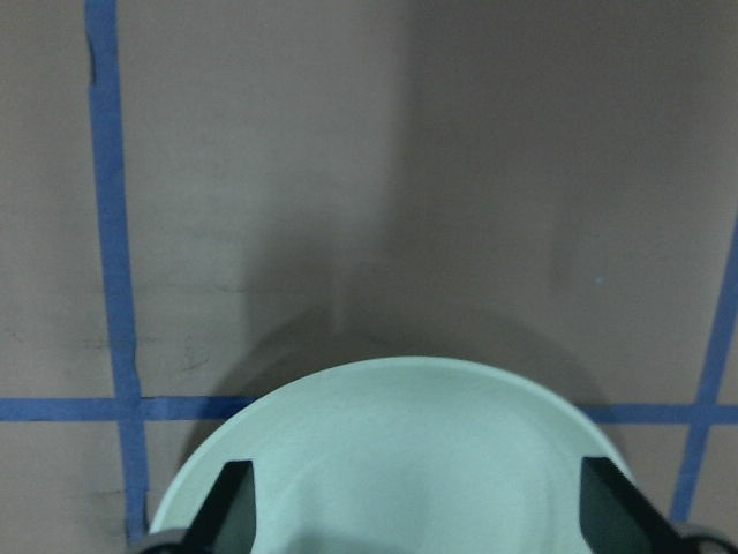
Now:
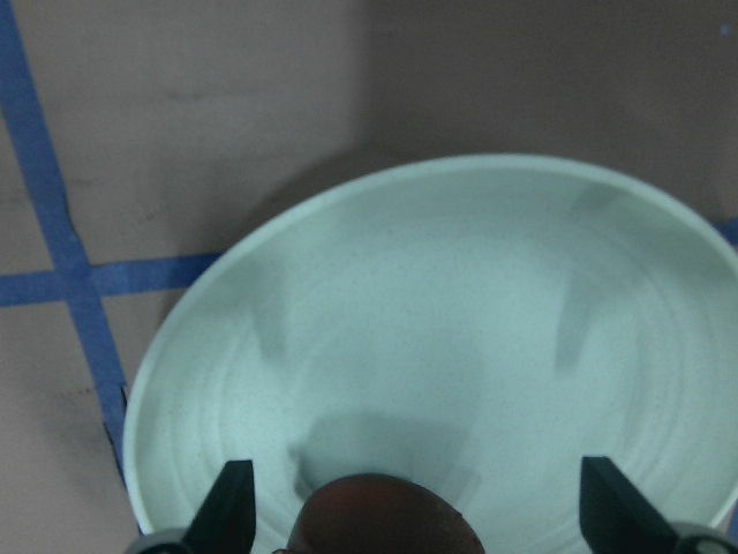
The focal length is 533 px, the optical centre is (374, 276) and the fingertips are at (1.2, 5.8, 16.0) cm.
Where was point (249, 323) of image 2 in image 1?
[252, 452]
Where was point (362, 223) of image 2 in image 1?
[343, 388]
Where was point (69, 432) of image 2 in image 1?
[96, 524]
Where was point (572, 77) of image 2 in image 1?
[495, 300]
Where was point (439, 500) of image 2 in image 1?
out of view
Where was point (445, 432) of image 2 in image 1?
[395, 552]
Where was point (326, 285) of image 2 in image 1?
[313, 428]
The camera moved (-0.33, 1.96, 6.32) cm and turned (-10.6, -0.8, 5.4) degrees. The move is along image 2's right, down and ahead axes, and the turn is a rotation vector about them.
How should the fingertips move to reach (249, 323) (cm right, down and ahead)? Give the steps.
Same point in image 1: (252, 452)
Lens distortion: small
Without the rotation = (252, 452) rotated by (10.6, 0.8, -5.4) degrees = (277, 357)
Disparity in y = 357 - 323 = 34 px
Pixels from centre = 357 - 276 = 81 px
Depth = (focal length × move down - pixels from centre × move ahead) / disparity = (533 × 1.96 - 81 × 6.32) / 34 = (1044.68 - 511.92) / 34 = 532.76 / 34 = 15.7 cm
Right of the camera = (x - centre x) × depth / focal length = (249 - 374) × 15.7 / 533 = -3.7 cm
Down from the camera = (y - centre y) × depth / focal length = (323 - 276) × 15.7 / 533 = 1.4 cm
From the fingertips = (right, down, depth) - fingertips = (-3.7, 1.4, 15.7) - (1.2, 5.8, 16.0) = (-4.9, -4.4, -0.3) cm
If I closed now, would that point be between the fingertips? no
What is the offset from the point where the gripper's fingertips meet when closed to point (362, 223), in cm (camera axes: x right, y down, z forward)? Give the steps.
Same point in image 1: (343, 388)
Lens distortion: small
Without the rotation = (343, 388) rotated by (10.6, 0.8, -5.4) degrees = (357, 290)
Disparity in y = 290 - 223 = 67 px
Pixels from centre = 290 - 276 = 14 px
Depth = (focal length × move down - pixels from centre × move ahead) / disparity = (533 × 1.96 - 14 × 6.32) / 67 = (1044.68 - 88.48) / 67 = 956.2 / 67 = 14.3 cm
Right of the camera = (x - centre x) × depth / focal length = (362 - 374) × 14.3 / 533 = -0.3 cm
Down from the camera = (y - centre y) × depth / focal length = (223 - 276) × 14.3 / 533 = -1.4 cm
From the fingertips = (right, down, depth) - fingertips = (-0.3, -1.4, 14.3) - (1.2, 5.8, 16.0) = (-1.5, -7.2, -1.7) cm
If I closed now, would that point be between the fingertips? no
